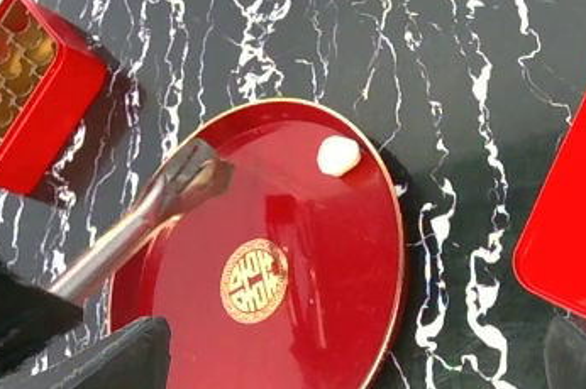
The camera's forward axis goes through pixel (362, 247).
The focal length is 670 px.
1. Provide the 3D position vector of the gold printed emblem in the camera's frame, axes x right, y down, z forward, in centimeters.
(-8.7, 1.8, 54.7)
